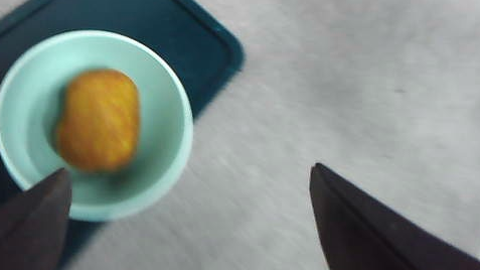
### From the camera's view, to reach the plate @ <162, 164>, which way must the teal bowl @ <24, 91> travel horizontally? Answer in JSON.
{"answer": "right"}

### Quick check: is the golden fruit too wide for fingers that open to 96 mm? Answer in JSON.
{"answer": false}

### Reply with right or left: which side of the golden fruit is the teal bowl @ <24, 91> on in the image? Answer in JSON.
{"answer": "left"}

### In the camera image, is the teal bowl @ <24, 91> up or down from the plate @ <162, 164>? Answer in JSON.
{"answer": "up"}

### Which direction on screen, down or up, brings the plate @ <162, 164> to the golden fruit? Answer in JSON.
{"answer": "up"}

